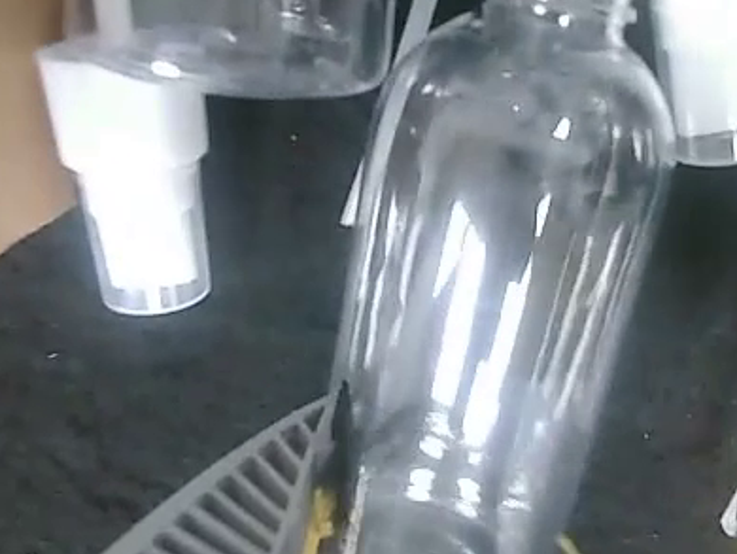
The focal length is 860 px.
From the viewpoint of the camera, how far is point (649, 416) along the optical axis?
0.509ft

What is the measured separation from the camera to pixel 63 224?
17.4 cm

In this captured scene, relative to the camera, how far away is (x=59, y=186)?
0.15 m

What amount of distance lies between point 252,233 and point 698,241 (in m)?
0.08

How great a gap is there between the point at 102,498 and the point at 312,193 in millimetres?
90

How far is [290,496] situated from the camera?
4.25 inches

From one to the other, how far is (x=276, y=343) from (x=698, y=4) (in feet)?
0.32

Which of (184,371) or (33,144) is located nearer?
(33,144)

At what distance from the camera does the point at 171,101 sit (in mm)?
136

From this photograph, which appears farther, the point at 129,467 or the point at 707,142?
the point at 129,467

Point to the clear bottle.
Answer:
[494,294]

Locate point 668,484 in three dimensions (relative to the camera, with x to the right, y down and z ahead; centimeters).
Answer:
(5.7, 3.9, 15.9)

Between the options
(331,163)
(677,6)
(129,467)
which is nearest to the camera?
(677,6)

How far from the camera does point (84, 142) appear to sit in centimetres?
13.6

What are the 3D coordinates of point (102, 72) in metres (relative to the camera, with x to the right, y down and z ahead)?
(-0.039, -0.030, 0.130)

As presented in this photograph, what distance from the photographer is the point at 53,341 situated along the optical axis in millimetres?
185

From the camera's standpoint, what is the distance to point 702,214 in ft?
0.46

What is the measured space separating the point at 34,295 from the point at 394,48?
0.09m
